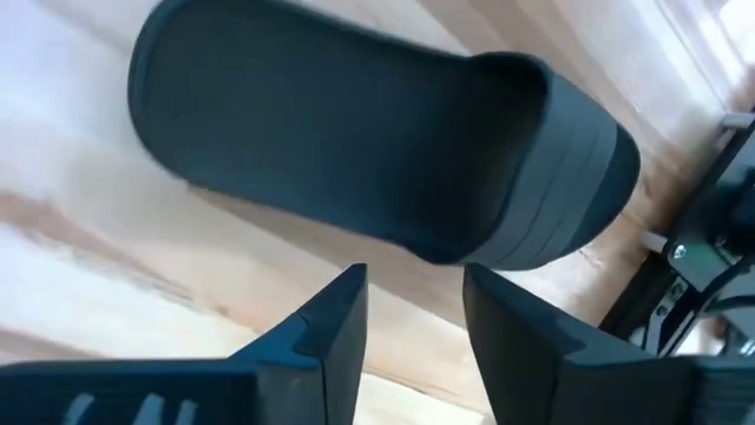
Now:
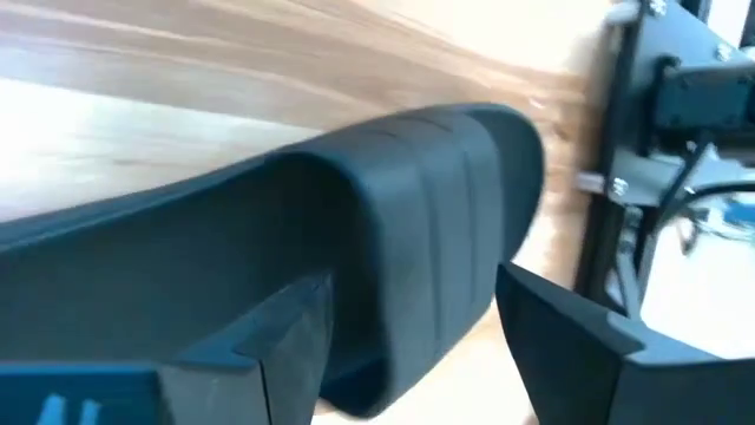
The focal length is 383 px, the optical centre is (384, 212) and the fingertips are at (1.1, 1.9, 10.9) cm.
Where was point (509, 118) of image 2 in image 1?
[629, 142]
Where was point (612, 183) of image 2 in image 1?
[675, 248]
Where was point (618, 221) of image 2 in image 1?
[666, 285]
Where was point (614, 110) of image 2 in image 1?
[697, 194]
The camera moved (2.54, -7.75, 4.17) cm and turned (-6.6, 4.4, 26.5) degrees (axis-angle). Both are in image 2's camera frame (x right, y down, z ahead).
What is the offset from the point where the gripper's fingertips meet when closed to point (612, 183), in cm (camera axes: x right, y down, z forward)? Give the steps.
Match in image 1: (675, 248)
Lens distortion: small
With the camera's turn undone = (675, 248) rotated by (6.6, -4.4, -26.5) degrees = (612, 83)
Shift in y = 83 - 183 = -100 px
Pixels from centre = 83 - 212 = -129 px
Depth = (focal length * move down - pixels from centre * move ahead) / shift = (383 * (-7.75) - (-129) * 4.17) / (-100) = (-2968.25 - (-537.93)) / (-100) = -2430.32 / (-100) = 24.3 cm
Right of the camera = (x - centre x) * depth / focal length = (612 - 384) * 24.3 / 383 = 14.5 cm
Down from the camera = (y - centre y) * depth / focal length = (183 - 212) * 24.3 / 383 = -1.8 cm
From the fingertips = (right, down, depth) - fingertips = (14.5, -1.8, 24.3) - (1.1, 1.9, 10.9) = (13.4, -3.7, 13.4) cm
Between the fingers? no
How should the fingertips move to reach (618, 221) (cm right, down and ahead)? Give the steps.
Match in image 1: (666, 285)
Lens distortion: small
With the camera's turn undone = (666, 285) rotated by (6.6, -4.4, -26.5) degrees = (618, 119)
Shift in y = 119 - 221 = -102 px
Pixels from centre = 119 - 212 = -93 px
Depth = (focal length * move down - pixels from centre * move ahead) / shift = (383 * (-7.75) - (-93) * 4.17) / (-102) = (-2968.25 - (-387.81)) / (-102) = -2580.44 / (-102) = 25.3 cm
Right of the camera = (x - centre x) * depth / focal length = (618 - 384) * 25.3 / 383 = 15.5 cm
Down from the camera = (y - centre y) * depth / focal length = (221 - 212) * 25.3 / 383 = 0.6 cm
From the fingertips = (right, down, depth) - fingertips = (15.5, 0.6, 25.3) - (1.1, 1.9, 10.9) = (14.4, -1.3, 14.4) cm
Between the fingers? no
